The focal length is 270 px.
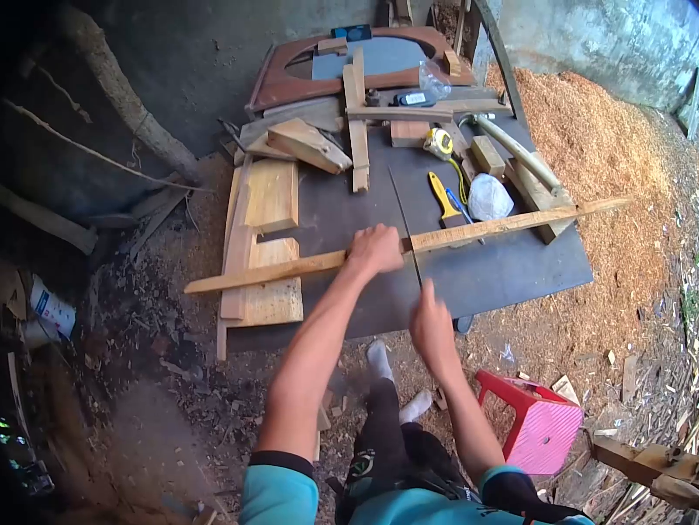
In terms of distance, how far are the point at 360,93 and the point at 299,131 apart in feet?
0.789

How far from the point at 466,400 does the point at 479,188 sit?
1.337 ft

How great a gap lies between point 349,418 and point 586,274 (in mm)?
1118

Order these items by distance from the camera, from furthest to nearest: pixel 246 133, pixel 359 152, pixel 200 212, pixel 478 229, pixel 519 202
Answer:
pixel 200 212
pixel 246 133
pixel 359 152
pixel 519 202
pixel 478 229

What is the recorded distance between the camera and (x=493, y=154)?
472mm

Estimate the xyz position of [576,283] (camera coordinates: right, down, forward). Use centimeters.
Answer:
(48.4, 4.2, 42.2)

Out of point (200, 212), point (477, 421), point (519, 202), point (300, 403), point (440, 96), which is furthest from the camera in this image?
point (200, 212)

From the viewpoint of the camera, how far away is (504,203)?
0.482 metres

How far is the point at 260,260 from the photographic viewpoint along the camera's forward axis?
1.632 ft

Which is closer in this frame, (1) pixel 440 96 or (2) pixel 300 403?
(2) pixel 300 403

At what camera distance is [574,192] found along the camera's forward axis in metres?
1.171

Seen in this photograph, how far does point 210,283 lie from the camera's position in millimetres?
450

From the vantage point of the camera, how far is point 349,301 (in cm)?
32.6

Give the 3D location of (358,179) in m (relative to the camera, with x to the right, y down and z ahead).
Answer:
(0.018, -0.172, 0.542)

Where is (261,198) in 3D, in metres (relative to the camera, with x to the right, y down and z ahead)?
(-0.191, -0.139, 0.549)

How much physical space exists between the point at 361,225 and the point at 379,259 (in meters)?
0.151

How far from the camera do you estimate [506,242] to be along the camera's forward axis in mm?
469

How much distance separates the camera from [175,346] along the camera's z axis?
51.49 inches

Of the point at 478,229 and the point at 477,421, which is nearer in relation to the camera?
the point at 477,421

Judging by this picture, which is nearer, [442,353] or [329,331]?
[329,331]

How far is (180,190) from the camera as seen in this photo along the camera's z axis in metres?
1.462

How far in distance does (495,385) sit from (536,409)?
0.803 ft

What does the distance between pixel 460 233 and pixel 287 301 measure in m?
0.320
